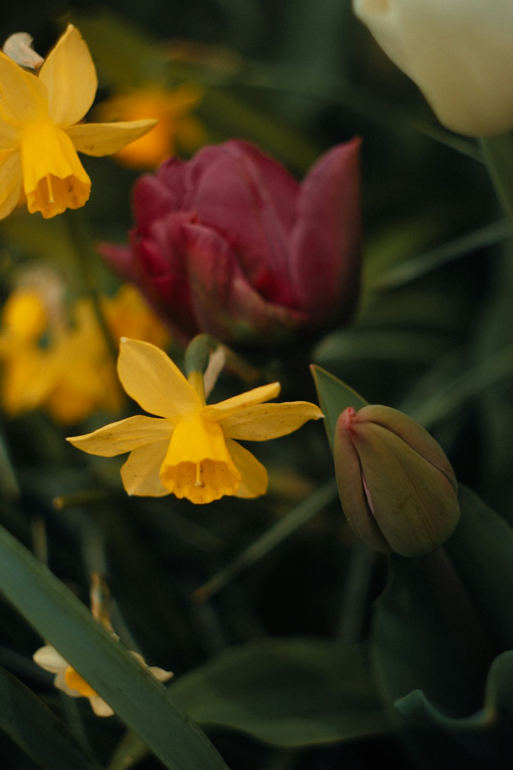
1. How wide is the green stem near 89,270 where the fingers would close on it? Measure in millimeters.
4 mm
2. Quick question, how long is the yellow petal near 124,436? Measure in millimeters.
25 mm
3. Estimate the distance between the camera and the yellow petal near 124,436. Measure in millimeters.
249 mm
